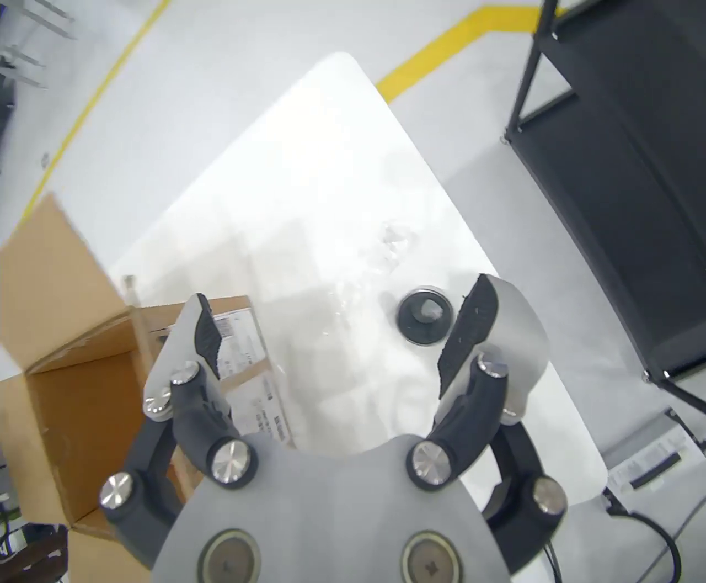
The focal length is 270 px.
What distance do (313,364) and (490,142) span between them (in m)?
0.870

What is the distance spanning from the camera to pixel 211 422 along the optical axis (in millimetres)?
64

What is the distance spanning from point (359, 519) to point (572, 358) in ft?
3.127

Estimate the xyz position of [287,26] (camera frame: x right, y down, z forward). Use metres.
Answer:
(-0.222, -1.114, 1.061)

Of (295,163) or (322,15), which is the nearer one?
(295,163)

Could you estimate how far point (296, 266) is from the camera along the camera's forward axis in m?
0.359

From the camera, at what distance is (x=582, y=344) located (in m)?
0.702

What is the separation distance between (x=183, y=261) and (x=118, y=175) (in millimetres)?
1590

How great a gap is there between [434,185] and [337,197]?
0.382 feet

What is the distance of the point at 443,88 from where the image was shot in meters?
0.839

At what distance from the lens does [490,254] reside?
0.795 m

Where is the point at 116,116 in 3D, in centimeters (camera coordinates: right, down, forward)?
(-135.1, -103.5, 151.4)

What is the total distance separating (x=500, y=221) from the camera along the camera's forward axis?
2.565 ft

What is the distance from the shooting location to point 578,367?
0.706 metres

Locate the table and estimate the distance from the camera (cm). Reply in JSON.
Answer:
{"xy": [308, 182], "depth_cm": 34.7}

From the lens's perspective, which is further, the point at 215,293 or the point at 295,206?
the point at 215,293

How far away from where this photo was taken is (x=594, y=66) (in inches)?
14.84
